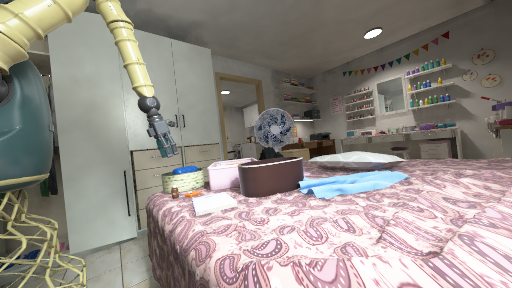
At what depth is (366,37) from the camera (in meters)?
3.019

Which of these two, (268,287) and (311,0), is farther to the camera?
(311,0)

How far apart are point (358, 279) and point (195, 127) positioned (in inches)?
87.71

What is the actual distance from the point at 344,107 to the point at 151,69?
388.1cm

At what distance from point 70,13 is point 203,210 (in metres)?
0.828

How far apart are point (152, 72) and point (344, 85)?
3.872 meters

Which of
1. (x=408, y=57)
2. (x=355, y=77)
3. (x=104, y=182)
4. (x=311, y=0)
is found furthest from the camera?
(x=355, y=77)

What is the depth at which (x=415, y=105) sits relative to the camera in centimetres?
320.0

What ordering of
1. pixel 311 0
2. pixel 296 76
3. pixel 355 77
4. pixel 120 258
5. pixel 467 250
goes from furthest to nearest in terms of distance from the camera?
pixel 296 76
pixel 355 77
pixel 311 0
pixel 120 258
pixel 467 250

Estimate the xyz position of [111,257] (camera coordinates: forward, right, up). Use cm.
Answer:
(153.1, -123.4, -96.9)

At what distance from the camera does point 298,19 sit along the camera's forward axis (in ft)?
7.978

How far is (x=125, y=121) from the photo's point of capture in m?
1.821

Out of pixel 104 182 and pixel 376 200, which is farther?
pixel 104 182

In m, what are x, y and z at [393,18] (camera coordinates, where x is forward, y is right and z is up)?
(2.637, 2.023, 1.846)

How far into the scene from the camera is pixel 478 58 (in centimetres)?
261.5

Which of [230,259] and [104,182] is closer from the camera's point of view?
[230,259]

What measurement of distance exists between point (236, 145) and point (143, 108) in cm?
604.1

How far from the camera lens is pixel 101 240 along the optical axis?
5.237 feet

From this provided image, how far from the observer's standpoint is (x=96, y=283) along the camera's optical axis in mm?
1222

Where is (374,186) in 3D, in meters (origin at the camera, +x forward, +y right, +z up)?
(0.681, 0.450, -0.162)

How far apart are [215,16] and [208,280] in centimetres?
264.4

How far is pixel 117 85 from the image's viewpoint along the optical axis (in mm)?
1706

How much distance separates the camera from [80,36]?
160.8 cm
